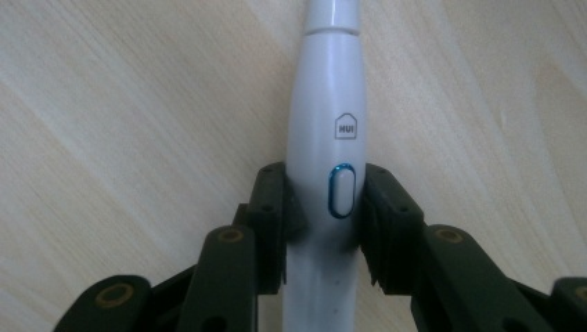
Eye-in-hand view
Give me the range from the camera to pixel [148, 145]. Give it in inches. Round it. 4
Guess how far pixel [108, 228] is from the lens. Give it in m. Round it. 0.12
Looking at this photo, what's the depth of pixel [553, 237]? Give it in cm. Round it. 12
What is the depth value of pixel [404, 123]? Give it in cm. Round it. 11
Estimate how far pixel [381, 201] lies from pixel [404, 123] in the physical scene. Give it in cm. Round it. 4
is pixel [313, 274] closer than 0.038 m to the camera No.
